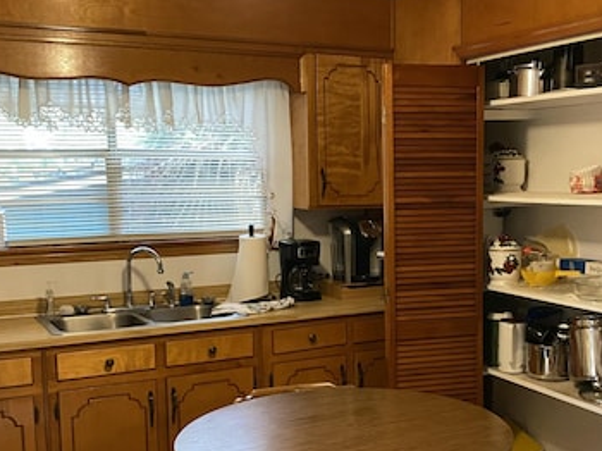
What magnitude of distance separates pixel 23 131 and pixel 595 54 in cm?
253

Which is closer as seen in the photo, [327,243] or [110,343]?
[110,343]

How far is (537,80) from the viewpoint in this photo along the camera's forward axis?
363cm

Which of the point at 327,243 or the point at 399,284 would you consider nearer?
the point at 399,284

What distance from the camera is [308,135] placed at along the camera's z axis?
415 centimetres

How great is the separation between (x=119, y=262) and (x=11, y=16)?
115cm

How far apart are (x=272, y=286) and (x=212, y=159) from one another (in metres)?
0.70

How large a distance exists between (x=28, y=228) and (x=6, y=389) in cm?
88

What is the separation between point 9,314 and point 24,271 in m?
0.20

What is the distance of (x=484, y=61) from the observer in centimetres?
384

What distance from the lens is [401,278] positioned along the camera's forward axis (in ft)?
12.0

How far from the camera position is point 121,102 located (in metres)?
4.08

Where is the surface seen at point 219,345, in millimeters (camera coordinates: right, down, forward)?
(-345, 511, 3662)

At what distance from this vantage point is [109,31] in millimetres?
3833

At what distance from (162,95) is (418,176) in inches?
51.6

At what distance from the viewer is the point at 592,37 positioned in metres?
3.14

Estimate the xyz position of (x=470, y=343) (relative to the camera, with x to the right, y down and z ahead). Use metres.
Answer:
(0.76, 0.53, 3.77)

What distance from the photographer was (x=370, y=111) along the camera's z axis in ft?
13.9

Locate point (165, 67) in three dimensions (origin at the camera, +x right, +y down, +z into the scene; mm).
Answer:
(-596, -697, 3957)

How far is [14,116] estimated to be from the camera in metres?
3.90

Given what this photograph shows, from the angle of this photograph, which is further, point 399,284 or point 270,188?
point 270,188
